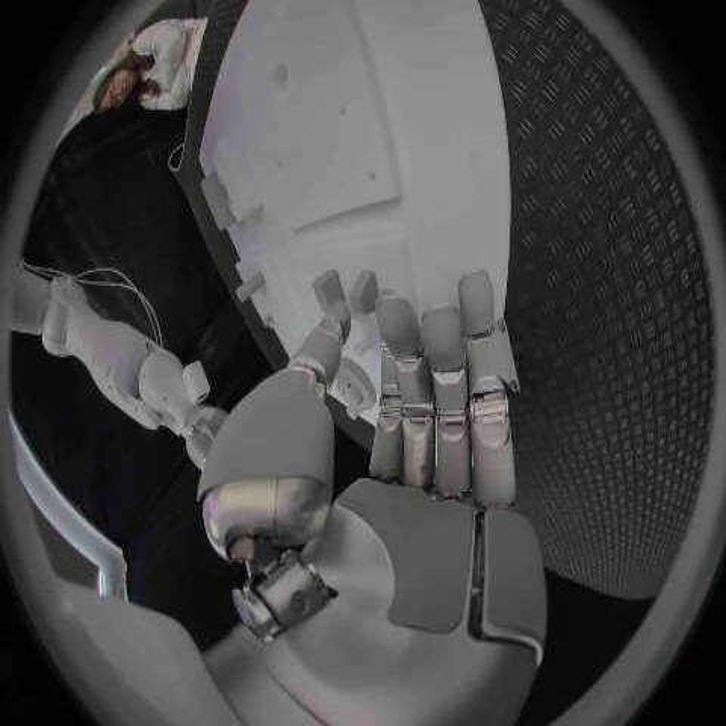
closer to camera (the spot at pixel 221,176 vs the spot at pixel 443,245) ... spot at pixel 443,245
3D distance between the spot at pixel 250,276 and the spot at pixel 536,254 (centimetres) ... 34.2
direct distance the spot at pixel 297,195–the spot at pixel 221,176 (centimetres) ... 14.0
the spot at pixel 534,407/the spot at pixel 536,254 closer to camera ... spot at pixel 536,254
